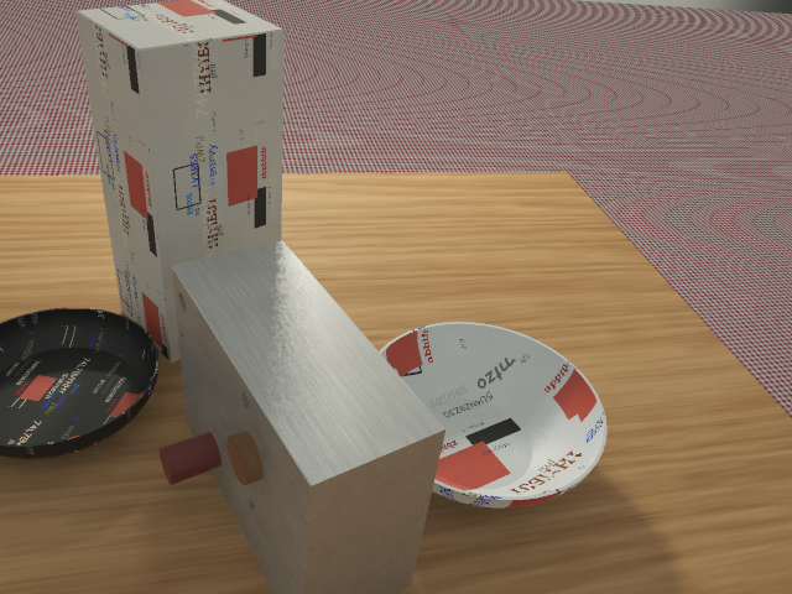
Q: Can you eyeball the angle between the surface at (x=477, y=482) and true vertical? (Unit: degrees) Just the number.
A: 89
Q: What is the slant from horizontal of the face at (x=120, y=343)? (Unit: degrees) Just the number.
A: 48
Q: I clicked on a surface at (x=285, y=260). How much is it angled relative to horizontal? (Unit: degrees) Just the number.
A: 0
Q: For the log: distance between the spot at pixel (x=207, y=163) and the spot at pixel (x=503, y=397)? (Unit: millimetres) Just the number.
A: 229
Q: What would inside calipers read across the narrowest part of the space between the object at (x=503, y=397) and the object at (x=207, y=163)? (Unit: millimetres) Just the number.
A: 98
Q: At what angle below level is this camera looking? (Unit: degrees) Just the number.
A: 36
